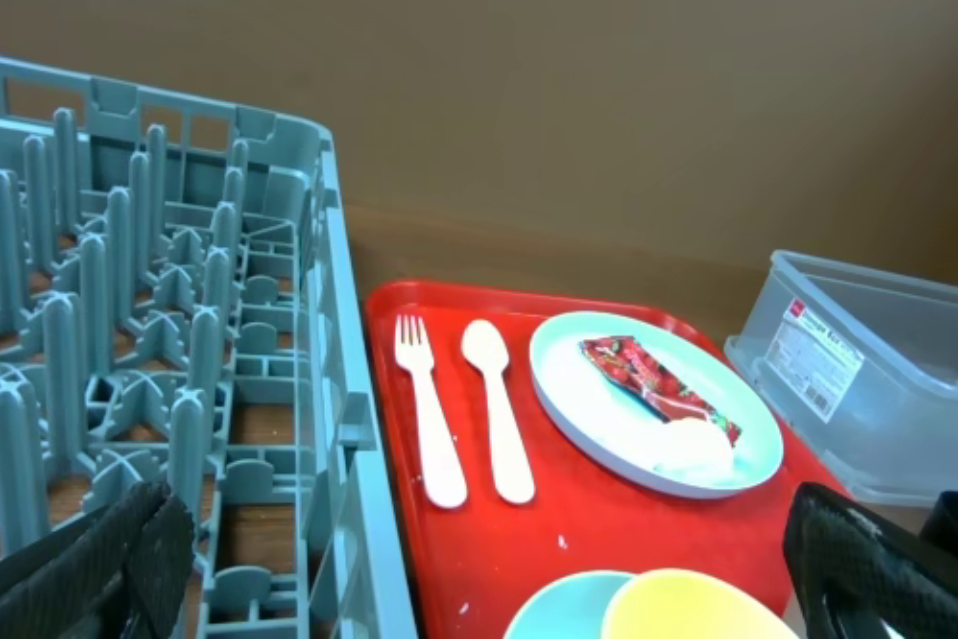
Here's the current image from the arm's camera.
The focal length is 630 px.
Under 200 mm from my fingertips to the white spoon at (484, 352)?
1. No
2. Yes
1
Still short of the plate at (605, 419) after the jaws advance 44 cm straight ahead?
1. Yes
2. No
2
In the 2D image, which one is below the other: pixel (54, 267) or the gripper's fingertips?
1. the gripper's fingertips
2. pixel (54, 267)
1
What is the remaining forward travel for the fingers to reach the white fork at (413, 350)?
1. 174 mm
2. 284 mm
2
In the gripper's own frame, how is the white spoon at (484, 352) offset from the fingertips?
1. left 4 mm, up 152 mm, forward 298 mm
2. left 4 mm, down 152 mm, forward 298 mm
2
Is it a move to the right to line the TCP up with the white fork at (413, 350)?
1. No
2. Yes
1
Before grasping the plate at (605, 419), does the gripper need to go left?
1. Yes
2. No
2
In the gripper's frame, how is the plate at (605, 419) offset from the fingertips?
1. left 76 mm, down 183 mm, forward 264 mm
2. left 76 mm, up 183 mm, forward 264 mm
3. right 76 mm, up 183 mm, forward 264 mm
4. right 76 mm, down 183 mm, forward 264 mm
4
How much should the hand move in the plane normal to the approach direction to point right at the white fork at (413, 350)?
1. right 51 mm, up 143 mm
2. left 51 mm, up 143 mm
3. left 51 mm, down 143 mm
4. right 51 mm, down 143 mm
3
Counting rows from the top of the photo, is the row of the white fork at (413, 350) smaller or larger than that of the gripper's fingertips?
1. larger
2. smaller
2
